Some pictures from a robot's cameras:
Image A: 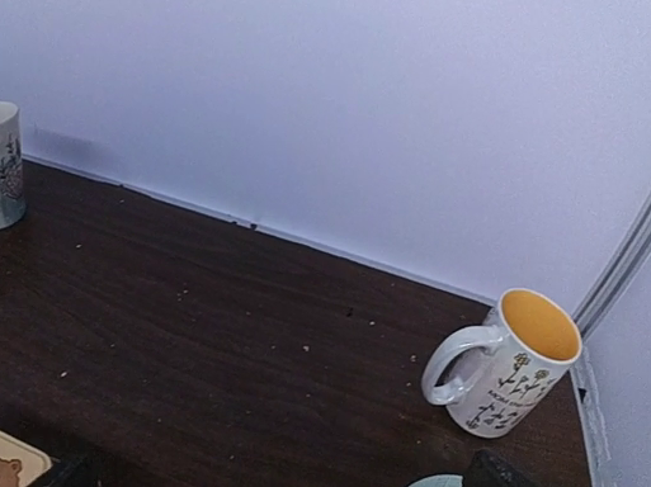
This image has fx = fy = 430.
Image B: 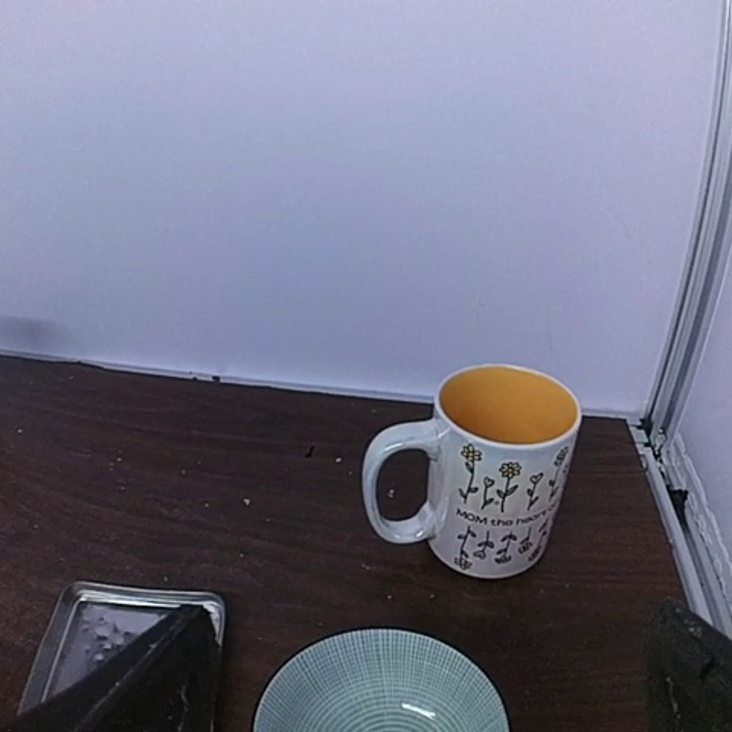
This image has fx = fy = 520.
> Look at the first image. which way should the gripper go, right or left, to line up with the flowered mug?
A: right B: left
A
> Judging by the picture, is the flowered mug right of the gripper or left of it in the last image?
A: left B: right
B
